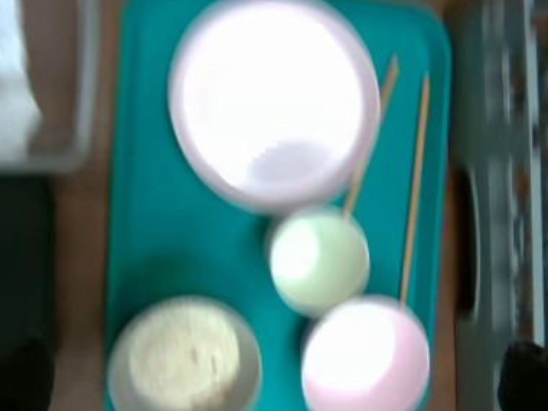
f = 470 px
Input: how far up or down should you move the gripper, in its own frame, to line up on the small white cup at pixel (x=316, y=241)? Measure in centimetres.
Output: Down 11.4 centimeters
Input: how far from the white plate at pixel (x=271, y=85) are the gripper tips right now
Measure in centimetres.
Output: 35.2 centimeters
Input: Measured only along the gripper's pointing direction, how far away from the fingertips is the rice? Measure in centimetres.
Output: 23.4 centimeters
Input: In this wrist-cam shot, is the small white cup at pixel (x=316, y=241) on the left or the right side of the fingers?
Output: Right
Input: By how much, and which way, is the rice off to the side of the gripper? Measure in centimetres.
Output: Left 8.1 centimeters
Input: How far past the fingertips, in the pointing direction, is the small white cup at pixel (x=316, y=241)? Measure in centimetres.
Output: 22.8 centimeters
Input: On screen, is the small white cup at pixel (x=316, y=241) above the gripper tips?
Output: Yes
